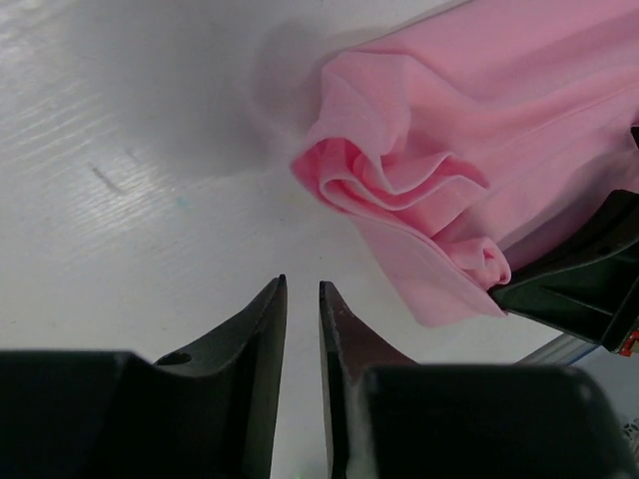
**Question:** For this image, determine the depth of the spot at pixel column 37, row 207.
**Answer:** about 162 millimetres

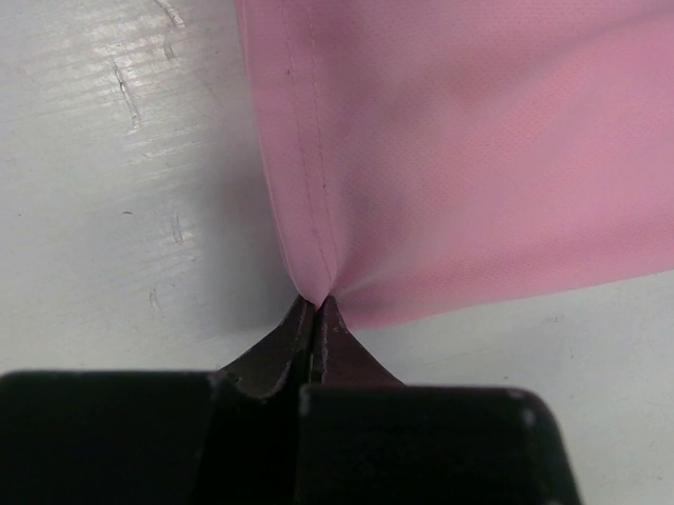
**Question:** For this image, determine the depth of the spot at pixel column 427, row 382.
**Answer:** about 184 millimetres

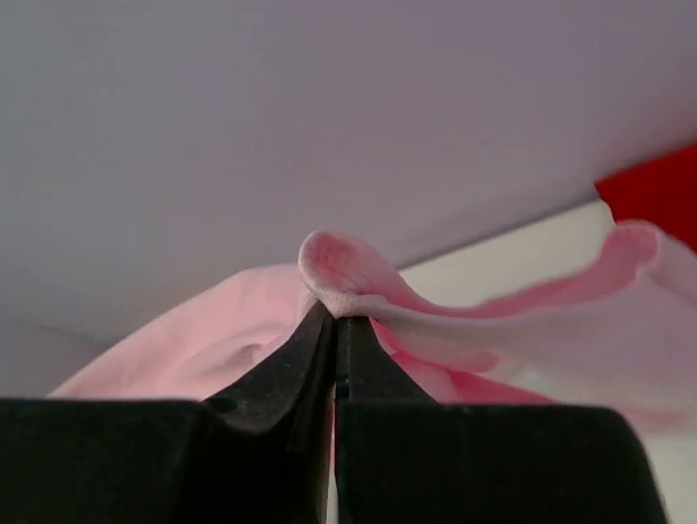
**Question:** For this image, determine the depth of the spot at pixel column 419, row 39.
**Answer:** about 370 millimetres

